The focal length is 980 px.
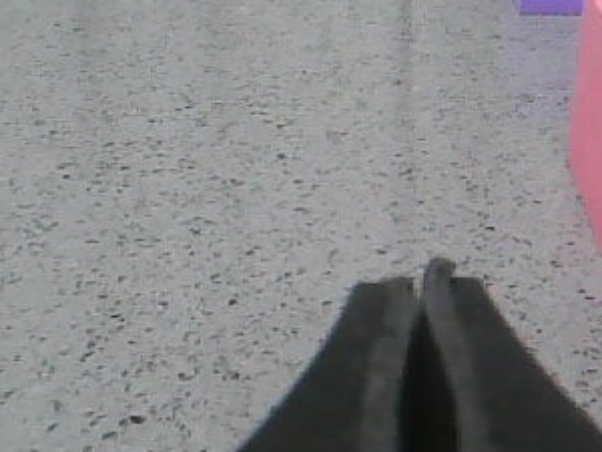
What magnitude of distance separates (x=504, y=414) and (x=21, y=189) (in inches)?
9.97

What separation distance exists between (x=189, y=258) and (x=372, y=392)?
19.2cm

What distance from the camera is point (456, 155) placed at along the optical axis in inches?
12.77

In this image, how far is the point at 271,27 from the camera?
0.434m

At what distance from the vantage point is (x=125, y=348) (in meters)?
0.248

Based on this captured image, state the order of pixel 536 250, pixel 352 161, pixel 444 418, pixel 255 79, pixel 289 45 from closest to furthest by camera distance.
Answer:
1. pixel 444 418
2. pixel 536 250
3. pixel 352 161
4. pixel 255 79
5. pixel 289 45

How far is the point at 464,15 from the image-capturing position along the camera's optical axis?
43.9 cm

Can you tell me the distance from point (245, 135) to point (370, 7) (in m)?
0.138

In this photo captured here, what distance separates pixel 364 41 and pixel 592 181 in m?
0.159

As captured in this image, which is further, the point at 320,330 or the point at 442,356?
the point at 320,330

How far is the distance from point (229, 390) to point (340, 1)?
270 millimetres

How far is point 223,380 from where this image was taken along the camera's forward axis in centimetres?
23.6

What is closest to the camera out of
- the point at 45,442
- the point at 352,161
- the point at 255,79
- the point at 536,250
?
the point at 45,442

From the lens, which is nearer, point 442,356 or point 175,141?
point 442,356

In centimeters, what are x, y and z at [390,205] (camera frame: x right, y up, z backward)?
(2.7, 0.6, -29.9)

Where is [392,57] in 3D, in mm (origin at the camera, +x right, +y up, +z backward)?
(37, 69, -398)

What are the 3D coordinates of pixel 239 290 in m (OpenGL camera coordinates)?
(-0.016, -0.017, -0.266)

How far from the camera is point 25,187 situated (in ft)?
1.040

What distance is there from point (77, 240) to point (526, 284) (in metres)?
0.126

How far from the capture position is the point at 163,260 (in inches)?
10.99

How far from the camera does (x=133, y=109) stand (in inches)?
14.29

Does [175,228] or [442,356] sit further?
[175,228]

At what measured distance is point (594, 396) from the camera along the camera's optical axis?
22.5 centimetres
